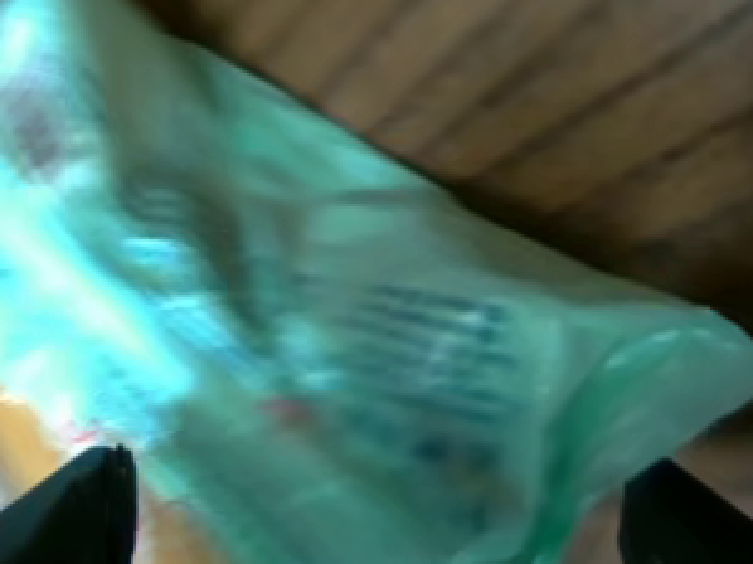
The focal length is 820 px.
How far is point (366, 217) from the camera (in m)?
0.115
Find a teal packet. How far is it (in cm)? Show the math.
Position in the image: (384, 386)
Endpoints: (154, 490), (358, 140)
Span in pixels = √((358 - 154)² + (490 - 140)²) = 405 px
Real span ≈ 5.9 cm
Distance from the camera = focal length × real span / span in pixels = 820 × 5.9 / 405 = 11.9 cm
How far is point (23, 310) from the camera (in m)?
0.133
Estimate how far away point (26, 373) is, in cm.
13.6
